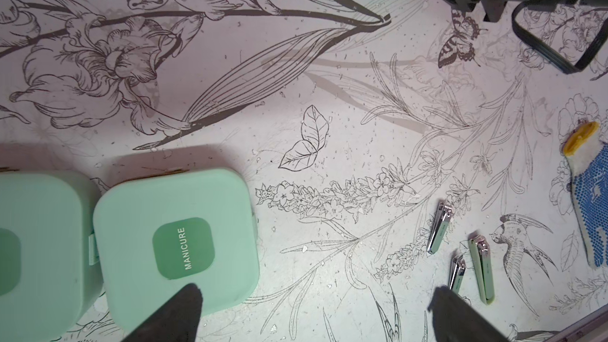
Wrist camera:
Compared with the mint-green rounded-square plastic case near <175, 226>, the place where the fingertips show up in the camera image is lower.
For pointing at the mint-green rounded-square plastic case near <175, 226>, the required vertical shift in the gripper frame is down.
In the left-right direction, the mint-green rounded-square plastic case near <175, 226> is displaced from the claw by 10.8 cm to the left.
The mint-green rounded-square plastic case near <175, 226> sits 18.6 cm from the camera.
